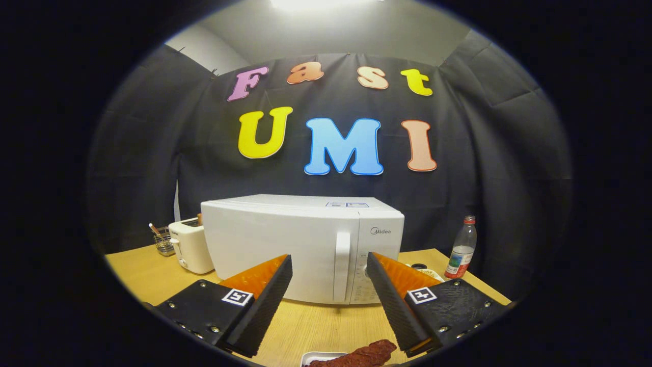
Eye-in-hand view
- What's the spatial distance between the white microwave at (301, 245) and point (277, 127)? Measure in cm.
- Between the white microwave at (301, 245) and point (277, 127), the distance is 69.9 cm.
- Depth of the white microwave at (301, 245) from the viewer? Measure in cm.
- The depth of the white microwave at (301, 245) is 25.6 cm.
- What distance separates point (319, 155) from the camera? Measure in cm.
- From the lens, point (319, 155) is about 71.5 cm away.
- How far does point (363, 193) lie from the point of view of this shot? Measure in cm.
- The estimated depth of point (363, 193) from the camera is 69.6 cm.
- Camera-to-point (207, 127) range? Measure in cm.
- From the viewpoint of this photo, point (207, 127) is 75.7 cm away.
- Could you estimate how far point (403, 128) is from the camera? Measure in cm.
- The estimated depth of point (403, 128) from the camera is 69.9 cm.
